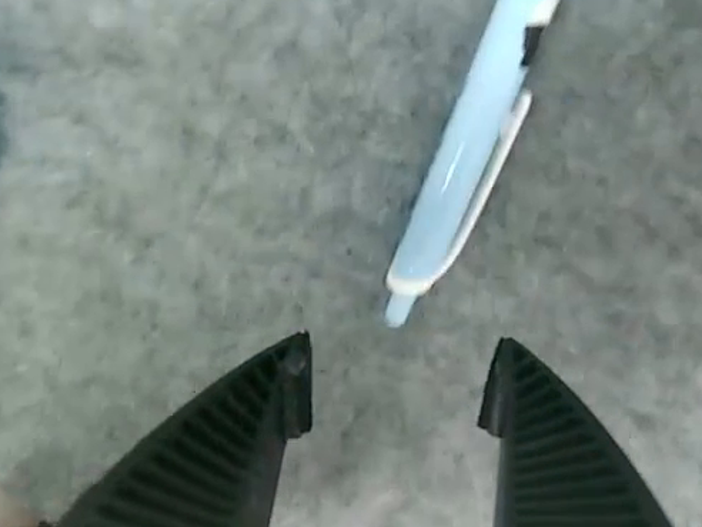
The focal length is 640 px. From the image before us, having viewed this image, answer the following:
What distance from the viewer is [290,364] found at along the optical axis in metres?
0.12

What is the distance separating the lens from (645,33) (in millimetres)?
128

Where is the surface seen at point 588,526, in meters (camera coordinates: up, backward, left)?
(-0.034, -0.084, -0.031)

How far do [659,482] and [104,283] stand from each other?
160 mm

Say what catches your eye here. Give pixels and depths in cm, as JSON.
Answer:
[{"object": "light blue plastic pen", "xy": [477, 143], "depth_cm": 13.1}]

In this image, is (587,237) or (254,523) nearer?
(254,523)

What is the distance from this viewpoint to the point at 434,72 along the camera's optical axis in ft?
0.44

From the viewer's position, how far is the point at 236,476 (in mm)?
95

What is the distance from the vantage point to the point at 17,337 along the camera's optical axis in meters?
0.17

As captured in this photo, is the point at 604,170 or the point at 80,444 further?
the point at 80,444

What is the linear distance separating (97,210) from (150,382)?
1.92 inches

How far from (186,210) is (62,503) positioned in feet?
0.35

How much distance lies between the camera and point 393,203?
14.8cm

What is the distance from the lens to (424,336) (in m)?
0.16

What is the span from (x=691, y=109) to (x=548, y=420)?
76mm

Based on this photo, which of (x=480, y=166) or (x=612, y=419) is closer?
(x=480, y=166)

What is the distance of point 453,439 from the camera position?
178 mm

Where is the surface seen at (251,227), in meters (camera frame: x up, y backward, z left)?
(0.008, -0.152, 0.023)
